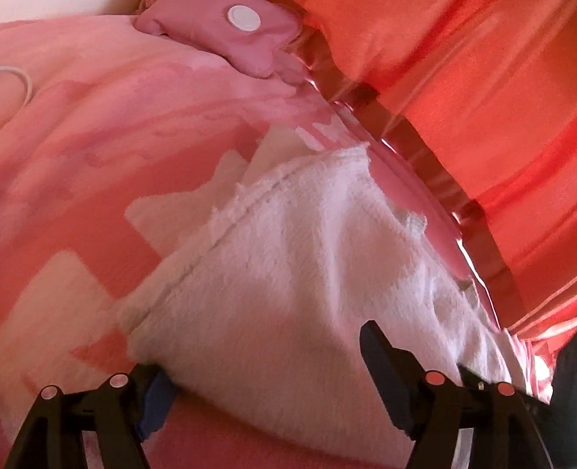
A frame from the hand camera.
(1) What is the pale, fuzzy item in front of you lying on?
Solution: A reddish cloth with pale star shapes
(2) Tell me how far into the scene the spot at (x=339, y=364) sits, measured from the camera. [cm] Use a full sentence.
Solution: Seen from the camera, the spot at (x=339, y=364) lies at a depth of 11.7 cm.
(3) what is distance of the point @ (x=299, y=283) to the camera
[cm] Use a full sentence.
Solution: Measured from the camera, the point @ (x=299, y=283) is 13.1 cm away.
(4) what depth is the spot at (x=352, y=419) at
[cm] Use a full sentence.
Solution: From the viewpoint of this photo, the spot at (x=352, y=419) is 10.5 cm away.
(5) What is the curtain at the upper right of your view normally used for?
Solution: Blocking light and giving privacy
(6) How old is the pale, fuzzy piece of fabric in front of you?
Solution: I can't tell its age from this photo.
